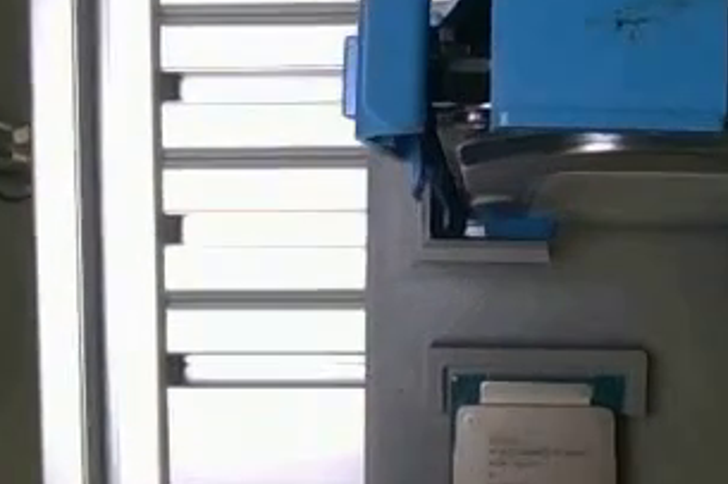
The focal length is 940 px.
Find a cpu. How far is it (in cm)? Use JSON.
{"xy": [533, 473], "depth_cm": 24.4}
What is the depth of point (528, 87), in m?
0.10
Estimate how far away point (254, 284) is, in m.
0.27
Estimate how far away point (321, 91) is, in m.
0.26
